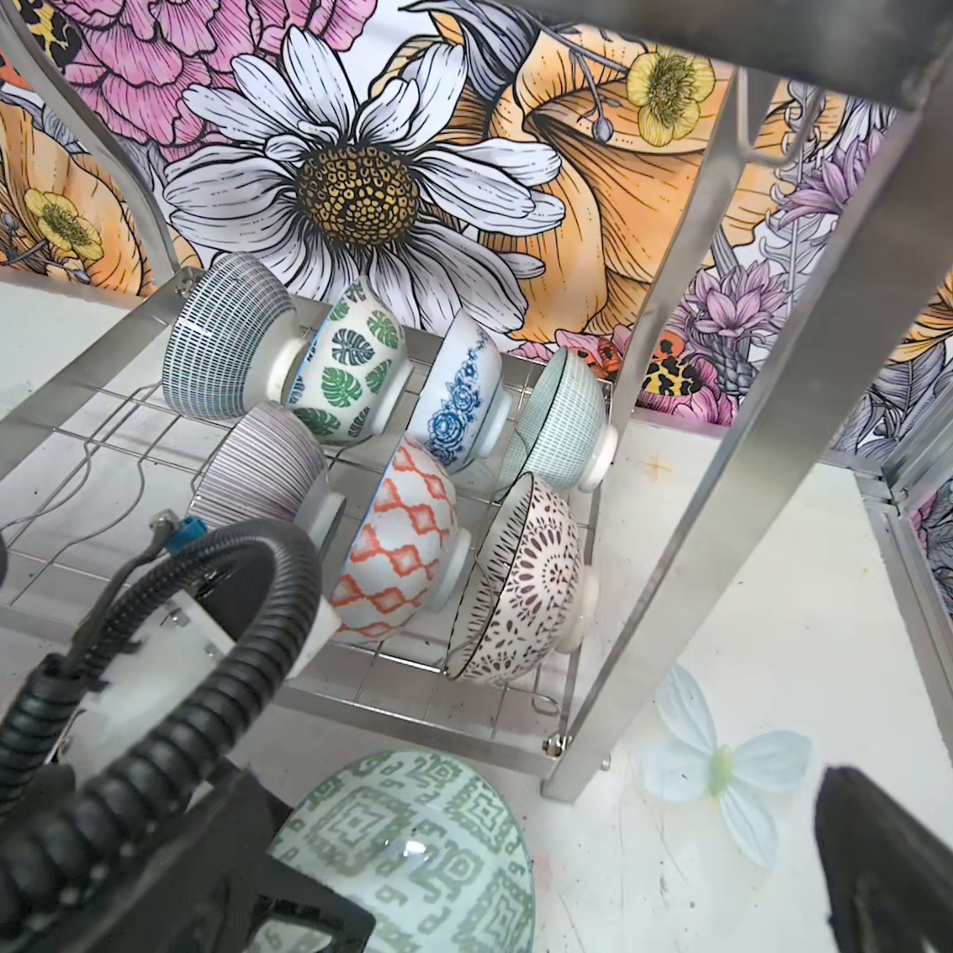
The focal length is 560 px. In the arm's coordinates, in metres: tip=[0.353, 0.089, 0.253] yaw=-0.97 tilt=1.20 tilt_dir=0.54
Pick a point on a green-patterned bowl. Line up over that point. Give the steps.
Green-patterned bowl: pixel (403, 832)
Where the gripper would land: (461, 933)
Gap right in the image ≈ -0.029 m
Gap up in the image ≈ 0.036 m
Image right, in the arm's axes = (cos(yaw), sin(yaw)) = (cos(-0.97), sin(-0.97)) = (0.565, -0.825)
Image up, in the arm's axes = (-sin(yaw), cos(yaw)) = (0.825, 0.565)
Move = gap right × image right + gap up × image up = -0.029 × (0.565, -0.825) + 0.036 × (0.825, 0.565) = (0.013, 0.044) m
New position = tip + move = (0.353, 0.089) + (0.013, 0.044) = (0.366, 0.133) m
Distance to move = √(0.013² + 0.044²) = 0.046 m
Lined up before the move (within 0.02 m)? 0.046 ≥ 0.02, so no
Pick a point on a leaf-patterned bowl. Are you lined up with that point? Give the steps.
Leaf-patterned bowl: pixel (347, 387)
Where the gripper would land: (461, 933)
Gap right in the image ≈ -0.097 m
Gap up in the image ≈ 0.252 m
Image right, in the arm's axes = (cos(yaw), sin(yaw)) = (cos(-0.97), sin(-0.97)) = (0.565, -0.825)
Image up, in the arm's axes = (-sin(yaw), cos(yaw)) = (0.825, 0.565)
Move = gap right × image right + gap up × image up = -0.097 × (0.565, -0.825) + 0.252 × (0.825, 0.565) = (0.153, 0.222) m
New position = tip + move = (0.353, 0.089) + (0.153, 0.222) = (0.506, 0.311) m
Distance to move = √(0.153² + 0.222²) = 0.270 m
Lined up (within 0.02 m)? 0.270 ≥ 0.02, so no
